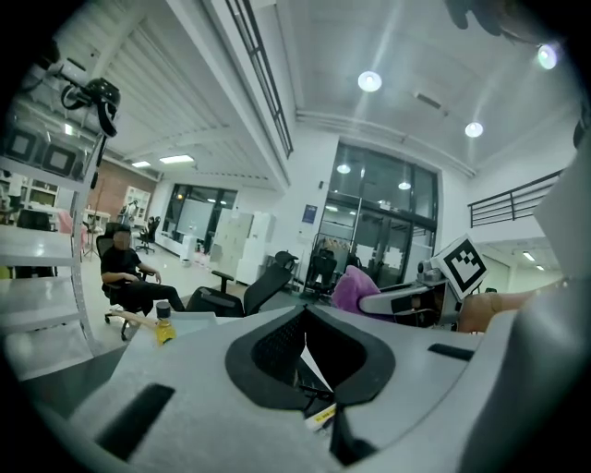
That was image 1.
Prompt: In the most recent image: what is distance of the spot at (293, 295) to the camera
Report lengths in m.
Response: 2.88

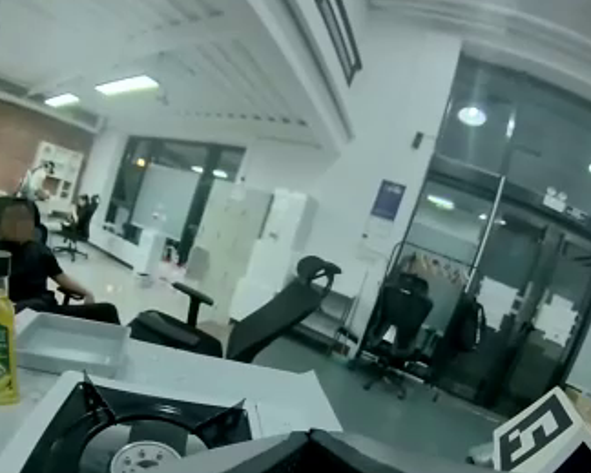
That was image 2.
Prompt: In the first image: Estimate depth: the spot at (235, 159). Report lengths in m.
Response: 2.71

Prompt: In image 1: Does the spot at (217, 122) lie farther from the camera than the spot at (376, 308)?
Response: yes

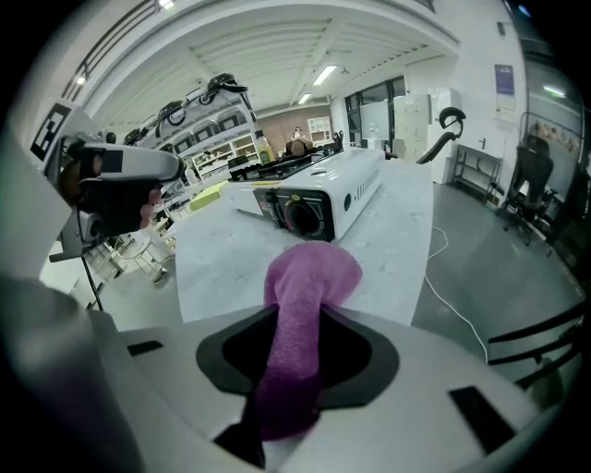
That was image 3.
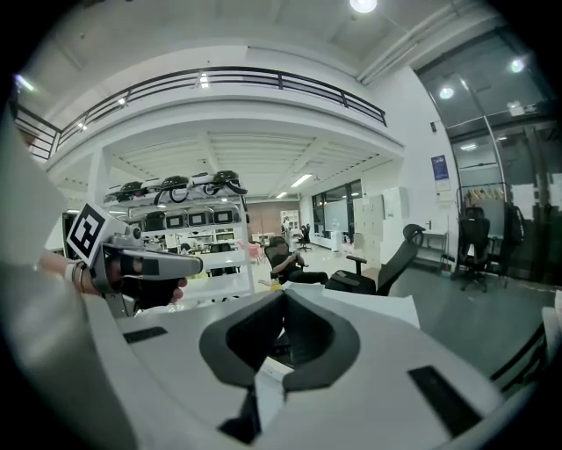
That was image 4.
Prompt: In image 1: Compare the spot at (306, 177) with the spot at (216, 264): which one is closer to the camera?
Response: spot at (216, 264)

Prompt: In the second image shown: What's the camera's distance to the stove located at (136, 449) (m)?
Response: 0.19

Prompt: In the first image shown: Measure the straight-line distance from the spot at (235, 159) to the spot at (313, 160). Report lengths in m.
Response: 2.01

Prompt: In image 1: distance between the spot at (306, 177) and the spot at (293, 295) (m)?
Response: 2.92

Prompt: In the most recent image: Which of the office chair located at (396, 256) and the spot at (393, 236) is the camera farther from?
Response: spot at (393, 236)

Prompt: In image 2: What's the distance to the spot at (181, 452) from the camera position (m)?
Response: 0.20

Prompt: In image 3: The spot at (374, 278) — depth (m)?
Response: 0.13

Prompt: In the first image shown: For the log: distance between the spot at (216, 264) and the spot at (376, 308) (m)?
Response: 3.63

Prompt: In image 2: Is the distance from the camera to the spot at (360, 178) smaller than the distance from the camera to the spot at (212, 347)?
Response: no

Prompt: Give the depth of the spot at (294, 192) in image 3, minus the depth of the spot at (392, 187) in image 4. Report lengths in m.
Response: -2.40

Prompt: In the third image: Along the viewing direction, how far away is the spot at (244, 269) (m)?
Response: 0.18

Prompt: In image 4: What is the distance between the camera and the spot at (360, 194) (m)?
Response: 3.88

